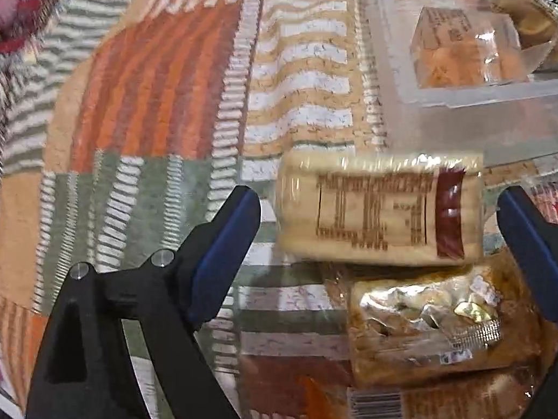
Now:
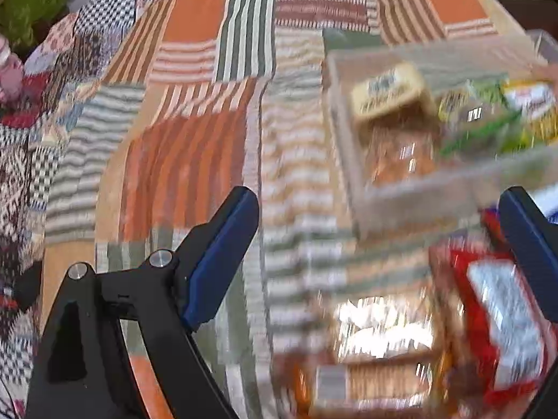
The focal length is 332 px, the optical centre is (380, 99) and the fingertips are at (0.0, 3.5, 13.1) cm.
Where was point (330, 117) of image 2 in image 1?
[357, 7]
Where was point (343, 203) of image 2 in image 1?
[367, 123]
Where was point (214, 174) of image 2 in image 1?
[188, 77]
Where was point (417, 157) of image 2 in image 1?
[498, 49]
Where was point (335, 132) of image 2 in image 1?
[364, 25]
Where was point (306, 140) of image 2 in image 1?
[320, 34]
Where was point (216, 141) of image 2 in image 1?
[200, 36]
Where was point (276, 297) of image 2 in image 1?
[265, 263]
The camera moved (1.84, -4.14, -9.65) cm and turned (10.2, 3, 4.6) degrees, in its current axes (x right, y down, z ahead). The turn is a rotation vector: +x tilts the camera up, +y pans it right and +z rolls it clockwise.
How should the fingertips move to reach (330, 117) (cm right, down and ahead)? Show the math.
In image 1: (357, 7)
Lens distortion: small
Corrected for the turn = (357, 7) rotated by (-10.2, -3, -4.6) degrees = (336, 71)
Shift in y = 71 - 117 = -46 px
Pixels from centre = 71 - 99 = -28 px
Depth = (focal length * move down - pixels from centre * move ahead) / shift = (332 * (-4.14) - (-28) * (-9.65)) / (-46) = (-1374.48 - 270.2) / (-46) = -1644.68 / (-46) = 35.8 cm
Right of the camera = (x - centre x) * depth / focal length = (330 - 380) * 35.8 / 332 = -5.4 cm
Down from the camera = (y - centre y) * depth / focal length = (117 - 99) * 35.8 / 332 = 1.9 cm
From the fingertips = (right, down, depth) - fingertips = (-5.4, 1.9, 35.8) - (0.0, 3.5, 13.1) = (-5.4, -1.6, 22.7) cm
Between the fingers? no
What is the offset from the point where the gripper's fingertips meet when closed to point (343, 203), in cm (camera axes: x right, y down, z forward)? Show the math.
In image 1: (367, 123)
Lens distortion: too large to triangulate
Depth ~ 27.8 cm
Right of the camera ~ -3.3 cm
Down from the camera ~ 9.0 cm
From the fingertips = (right, down, depth) - fingertips = (-3.3, 9.0, 27.8) - (0.0, 3.5, 13.1) = (-3.3, 5.5, 14.7) cm
Between the fingers? no
